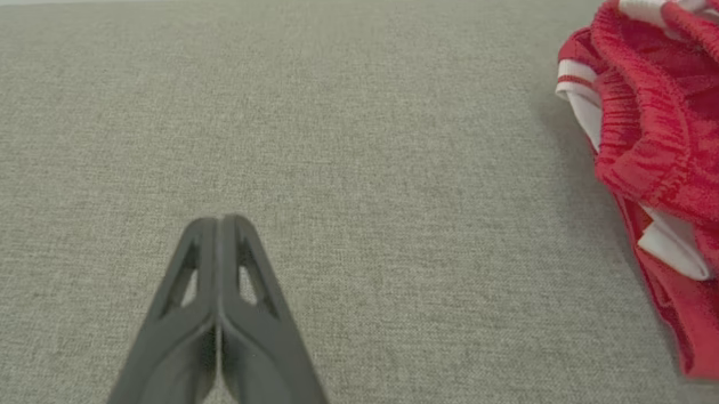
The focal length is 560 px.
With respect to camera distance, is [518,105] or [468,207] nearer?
[468,207]

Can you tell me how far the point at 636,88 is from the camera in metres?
0.207

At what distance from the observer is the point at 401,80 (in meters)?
0.308

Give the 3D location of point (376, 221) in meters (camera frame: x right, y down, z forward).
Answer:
(0.006, 0.008, 0.223)

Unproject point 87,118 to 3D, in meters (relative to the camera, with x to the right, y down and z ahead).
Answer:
(-0.135, -0.043, 0.261)

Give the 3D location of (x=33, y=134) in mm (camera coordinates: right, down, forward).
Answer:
(-157, -34, 248)

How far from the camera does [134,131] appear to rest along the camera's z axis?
0.834 feet

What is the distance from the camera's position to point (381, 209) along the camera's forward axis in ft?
0.751

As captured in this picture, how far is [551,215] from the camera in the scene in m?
0.235

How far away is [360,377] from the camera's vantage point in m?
0.175

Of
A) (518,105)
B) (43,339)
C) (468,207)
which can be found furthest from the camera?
(518,105)

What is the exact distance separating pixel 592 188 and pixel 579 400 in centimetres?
9.9

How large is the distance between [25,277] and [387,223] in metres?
0.140

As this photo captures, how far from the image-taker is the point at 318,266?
0.673 ft

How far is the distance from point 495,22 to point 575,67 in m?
0.144

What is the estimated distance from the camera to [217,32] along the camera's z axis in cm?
35.3

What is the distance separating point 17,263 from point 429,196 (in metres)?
0.165

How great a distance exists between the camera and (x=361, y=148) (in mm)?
256

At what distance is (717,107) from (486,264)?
86mm

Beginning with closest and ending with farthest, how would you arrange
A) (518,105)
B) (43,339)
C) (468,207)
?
(43,339) → (468,207) → (518,105)

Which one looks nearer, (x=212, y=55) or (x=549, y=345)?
(x=549, y=345)

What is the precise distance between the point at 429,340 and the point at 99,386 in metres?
0.107
